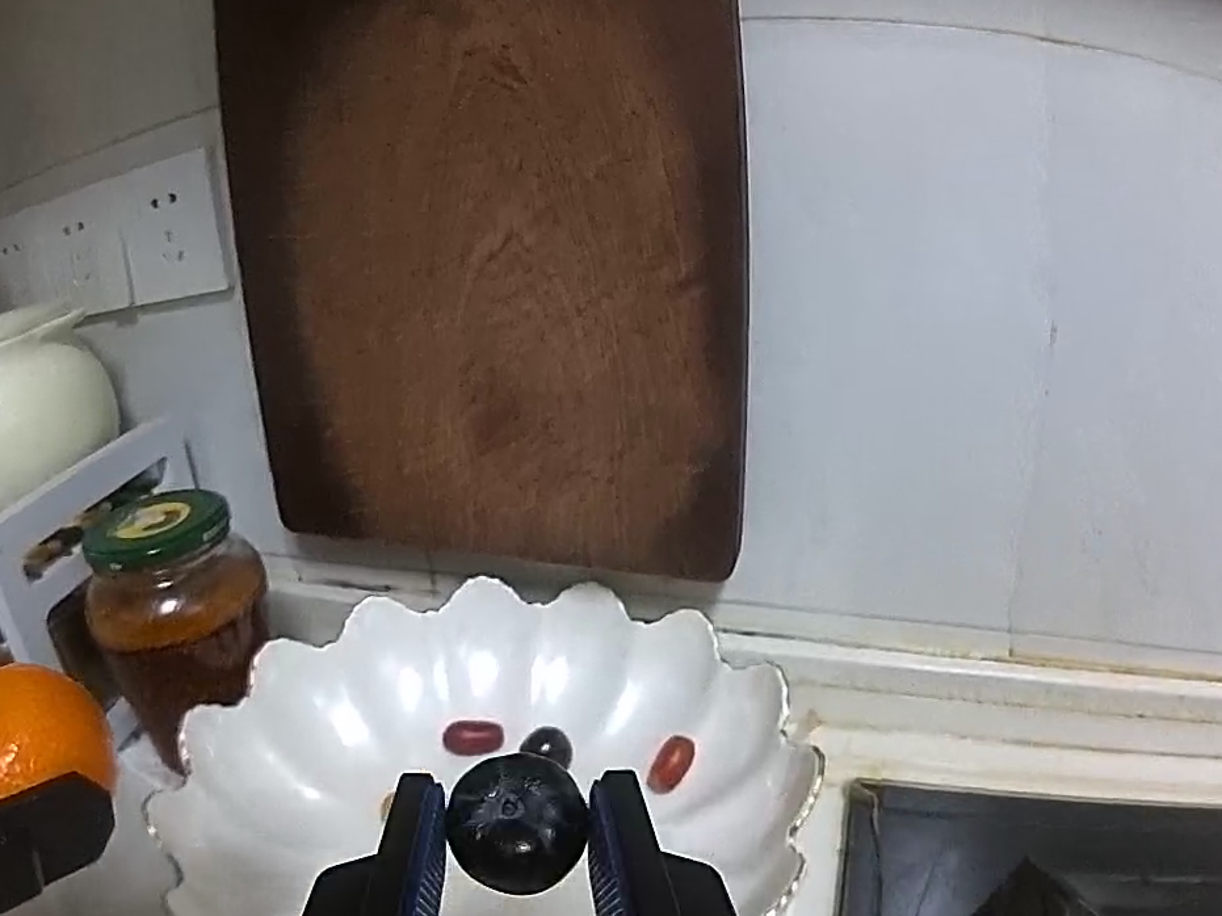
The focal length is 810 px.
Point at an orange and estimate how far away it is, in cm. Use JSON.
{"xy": [19, 726], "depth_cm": 13.4}
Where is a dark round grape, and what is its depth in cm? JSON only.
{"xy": [515, 814], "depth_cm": 11.6}
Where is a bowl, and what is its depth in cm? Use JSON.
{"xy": [289, 785], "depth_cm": 38.8}
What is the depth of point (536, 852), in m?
0.115
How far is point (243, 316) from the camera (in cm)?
45.2
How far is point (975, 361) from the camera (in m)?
0.321
